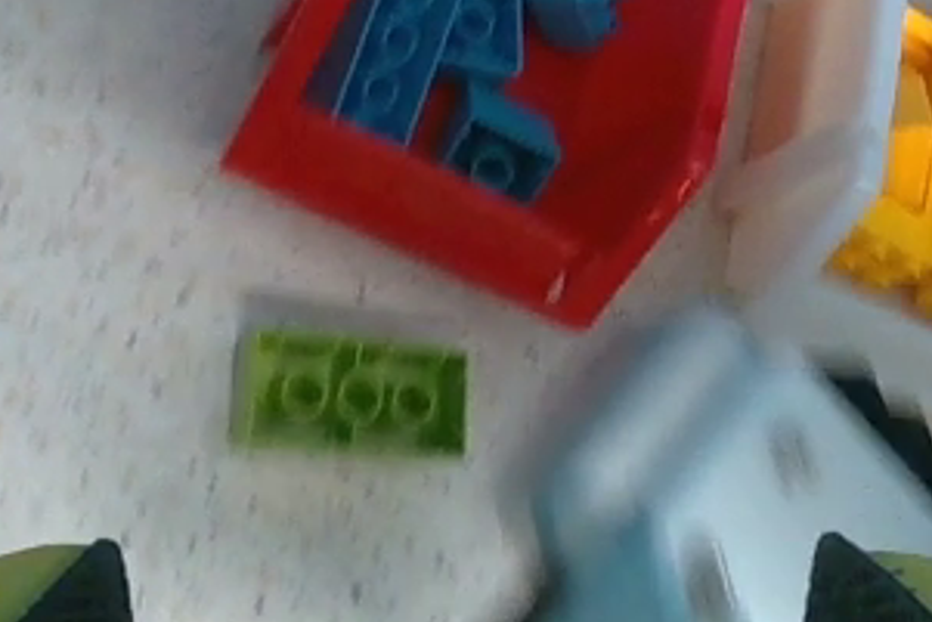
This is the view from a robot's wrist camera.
Query: Would it be wrong to call the green lego @ (351, 394) the larger one compared with the red container @ (394, 208)?
a: no b: yes
Result: b
Query: If a slot were cut just big enough for the red container @ (394, 208) to pass through lying flat, could the green lego @ (351, 394) also pass through it?
a: yes b: no
Result: a
